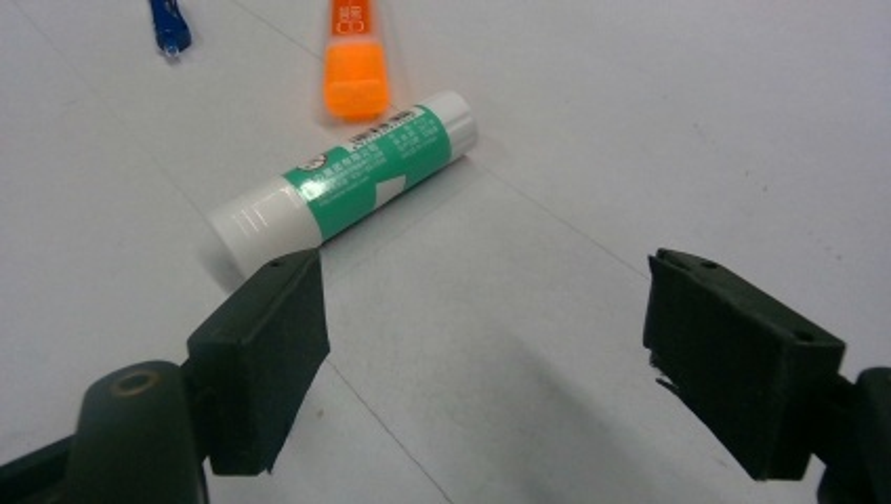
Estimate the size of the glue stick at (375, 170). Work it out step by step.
Real span ≈ 9.3 cm
Opposite edges: (228, 247), (472, 120)
Span in the image = √((472 − 228)² + (247 − 120)²) = 275 px
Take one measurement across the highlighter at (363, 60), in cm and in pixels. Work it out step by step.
Real span ≈ 2.5 cm
Opposite edges: (326, 60), (385, 60)
Span in the image = 385 − 326 = 59 px
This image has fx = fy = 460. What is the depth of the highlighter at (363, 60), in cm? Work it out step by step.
Depth = focal length × real span / span in the image = 460 × 2.5 / 59 = 19.5 cm
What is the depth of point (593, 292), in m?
0.148
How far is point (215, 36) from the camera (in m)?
0.241
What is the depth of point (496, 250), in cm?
15.8
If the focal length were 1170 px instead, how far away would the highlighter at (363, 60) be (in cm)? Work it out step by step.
Depth = focal length × real span / span in the image = 1170 × 2.5 / 59 = 49.6 cm
